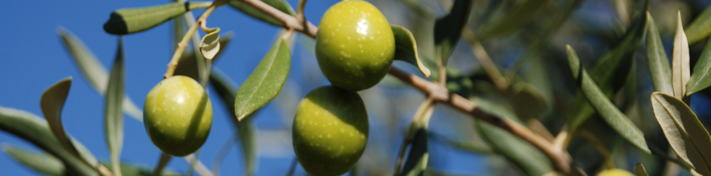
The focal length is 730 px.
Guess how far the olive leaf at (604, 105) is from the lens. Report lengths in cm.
About 20 cm.
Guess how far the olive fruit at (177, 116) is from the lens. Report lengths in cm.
About 20 cm.
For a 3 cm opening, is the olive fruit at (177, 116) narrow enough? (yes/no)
Yes.
